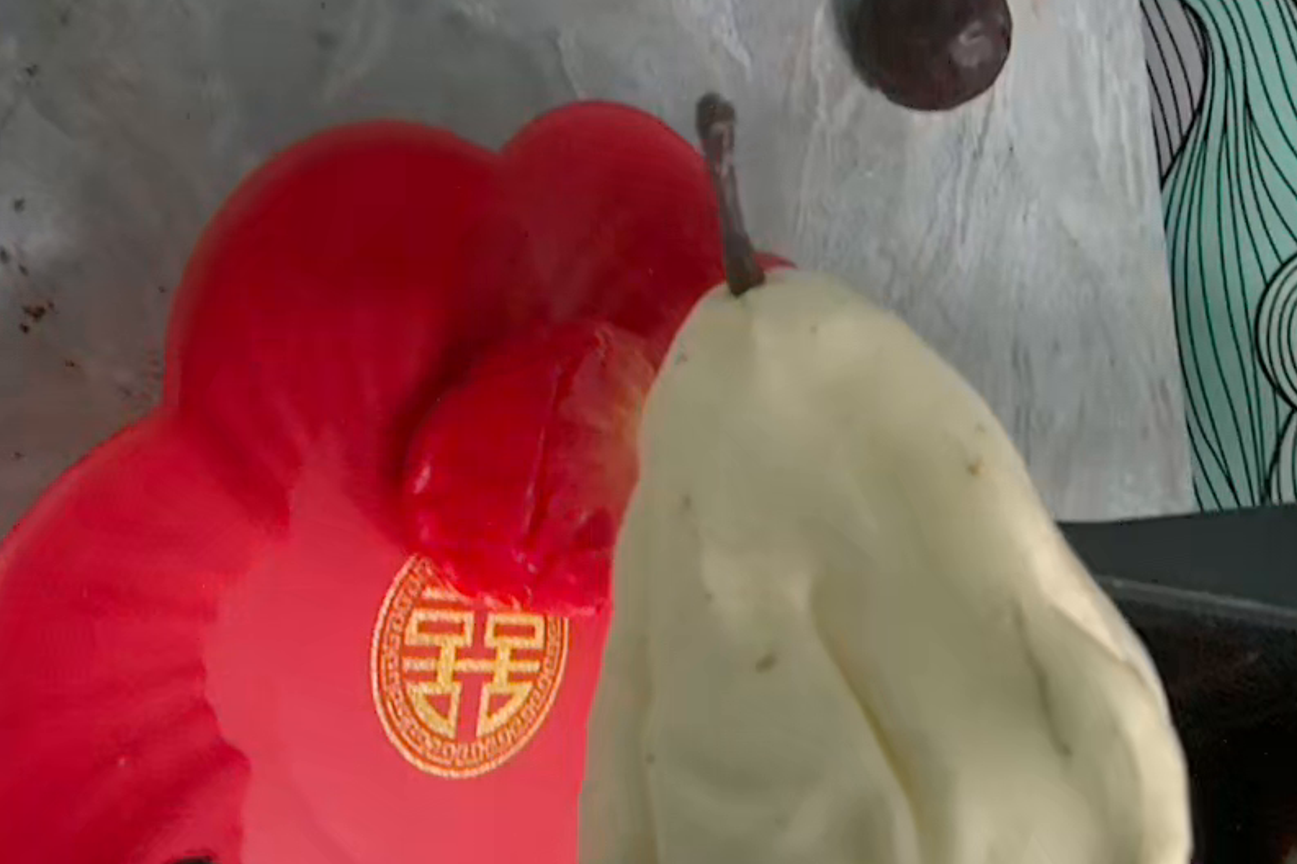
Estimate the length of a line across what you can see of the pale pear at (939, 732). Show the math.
Physical span ≈ 5.4 cm
Endpoints: (592, 707), (1181, 751)
Apparent span = sqrt((1181 - 592)^2 + (751 - 707)^2) = 591 px
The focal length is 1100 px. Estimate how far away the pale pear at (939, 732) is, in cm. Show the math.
Distance from the camera = focal length * physical span / apparent span = 1100 * 5.4 / 591 = 10.1 cm
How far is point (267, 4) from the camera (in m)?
0.267
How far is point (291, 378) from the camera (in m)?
0.243
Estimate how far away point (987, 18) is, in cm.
41.4
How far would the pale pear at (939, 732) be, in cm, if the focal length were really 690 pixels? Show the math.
Distance from the camera = focal length * physical span / apparent span = 690 * 5.4 / 591 = 6.3 cm
